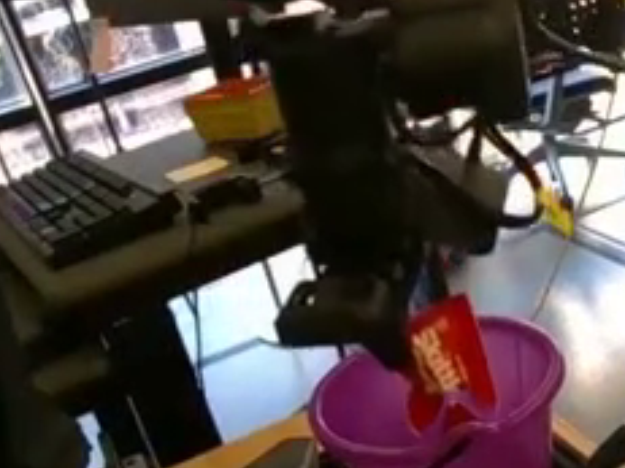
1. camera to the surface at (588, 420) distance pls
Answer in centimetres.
214.2 cm.
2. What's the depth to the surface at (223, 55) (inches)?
55.3 in.
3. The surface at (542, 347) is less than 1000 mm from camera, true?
Yes.
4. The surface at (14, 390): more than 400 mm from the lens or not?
Yes.
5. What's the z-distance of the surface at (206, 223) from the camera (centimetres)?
99.8 cm.
